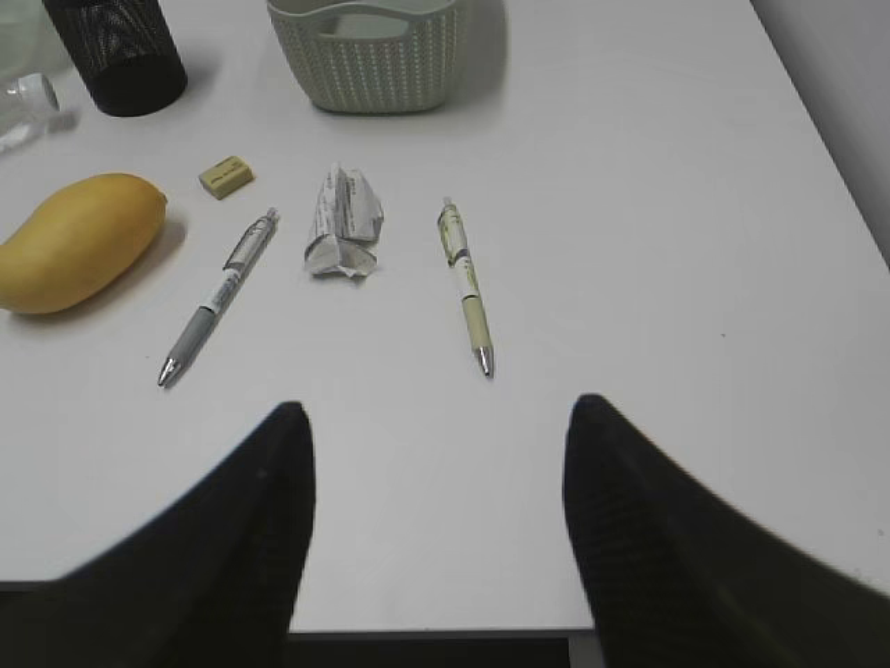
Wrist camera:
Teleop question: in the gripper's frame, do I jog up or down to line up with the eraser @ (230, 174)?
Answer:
Move the gripper down.
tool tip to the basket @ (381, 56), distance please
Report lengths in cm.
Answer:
Approximately 42.1 centimetres.
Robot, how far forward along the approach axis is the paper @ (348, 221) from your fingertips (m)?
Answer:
0.328 metres forward.
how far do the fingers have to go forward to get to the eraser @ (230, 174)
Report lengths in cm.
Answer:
39.2 centimetres along the approach axis.
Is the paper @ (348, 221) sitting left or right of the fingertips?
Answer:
My answer: left.
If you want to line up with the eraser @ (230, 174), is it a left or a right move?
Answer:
Left for the eraser @ (230, 174).
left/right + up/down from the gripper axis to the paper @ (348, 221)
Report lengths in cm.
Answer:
Move 5.4 centimetres left and 5.9 centimetres down.
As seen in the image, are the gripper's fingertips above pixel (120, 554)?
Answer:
Yes.
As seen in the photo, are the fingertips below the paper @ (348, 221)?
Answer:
Yes.
